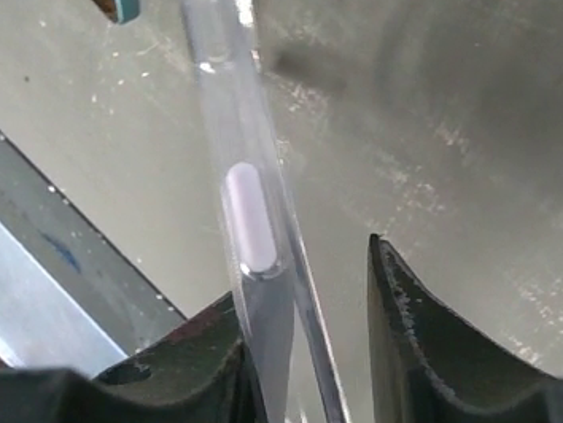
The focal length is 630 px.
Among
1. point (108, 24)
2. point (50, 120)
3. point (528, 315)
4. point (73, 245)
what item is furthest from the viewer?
point (73, 245)

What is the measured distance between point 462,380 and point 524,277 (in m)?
0.112

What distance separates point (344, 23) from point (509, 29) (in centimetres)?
4.9

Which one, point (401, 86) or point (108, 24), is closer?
point (401, 86)

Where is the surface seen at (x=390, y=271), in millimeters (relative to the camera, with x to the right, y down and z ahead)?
(21, 11, 118)

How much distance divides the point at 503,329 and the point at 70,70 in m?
0.228

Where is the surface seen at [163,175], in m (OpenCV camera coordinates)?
(-0.054, -0.017, 0.294)

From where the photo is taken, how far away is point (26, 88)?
0.353 meters

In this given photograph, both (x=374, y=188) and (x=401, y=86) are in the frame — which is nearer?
(x=401, y=86)

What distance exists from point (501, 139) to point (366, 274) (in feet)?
0.285

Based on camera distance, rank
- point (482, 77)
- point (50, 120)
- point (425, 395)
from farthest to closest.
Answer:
point (50, 120) → point (482, 77) → point (425, 395)

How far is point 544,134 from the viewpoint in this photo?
0.142 metres

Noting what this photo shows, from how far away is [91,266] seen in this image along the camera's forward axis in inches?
17.00

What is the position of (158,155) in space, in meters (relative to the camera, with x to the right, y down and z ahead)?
(-0.055, -0.026, 0.287)

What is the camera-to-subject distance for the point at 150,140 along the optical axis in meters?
0.284

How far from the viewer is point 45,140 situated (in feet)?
1.236

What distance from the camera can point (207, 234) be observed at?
29.5cm

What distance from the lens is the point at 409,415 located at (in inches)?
3.03

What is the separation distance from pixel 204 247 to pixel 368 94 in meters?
0.152

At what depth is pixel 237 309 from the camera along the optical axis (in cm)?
9.9

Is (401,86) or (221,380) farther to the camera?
(401,86)

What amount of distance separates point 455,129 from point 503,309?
60 millimetres

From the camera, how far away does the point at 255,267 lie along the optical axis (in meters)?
0.099
